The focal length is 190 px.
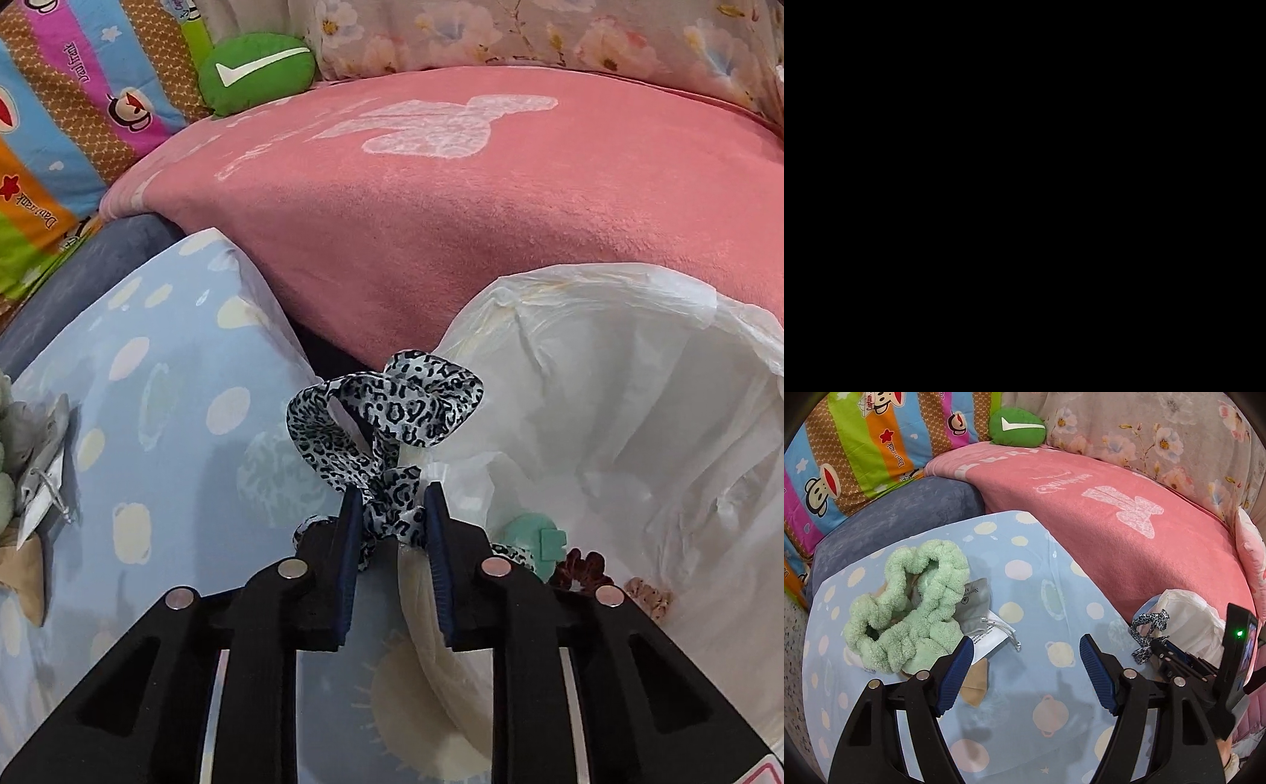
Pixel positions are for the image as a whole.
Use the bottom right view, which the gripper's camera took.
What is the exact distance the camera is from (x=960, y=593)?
7.42 inches

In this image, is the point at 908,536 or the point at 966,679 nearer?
the point at 966,679

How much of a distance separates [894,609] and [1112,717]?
0.898 ft

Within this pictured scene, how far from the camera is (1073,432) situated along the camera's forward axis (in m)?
0.748

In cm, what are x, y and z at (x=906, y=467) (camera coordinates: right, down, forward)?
(-57.5, -57.8, 61.5)

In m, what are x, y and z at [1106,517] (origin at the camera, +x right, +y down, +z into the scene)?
(0.180, -0.156, 0.364)

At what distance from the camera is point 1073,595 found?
0.285 m

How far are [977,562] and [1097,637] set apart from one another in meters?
0.234

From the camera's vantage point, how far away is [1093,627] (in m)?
0.251

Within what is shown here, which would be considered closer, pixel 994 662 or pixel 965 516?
pixel 994 662

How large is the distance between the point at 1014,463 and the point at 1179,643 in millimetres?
795

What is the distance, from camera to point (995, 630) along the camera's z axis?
219 mm

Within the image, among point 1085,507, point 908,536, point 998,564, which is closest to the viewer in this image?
point 998,564

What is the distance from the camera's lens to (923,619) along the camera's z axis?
165mm

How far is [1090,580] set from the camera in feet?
1.002

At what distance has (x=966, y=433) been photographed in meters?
0.726

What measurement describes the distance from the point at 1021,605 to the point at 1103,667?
193mm
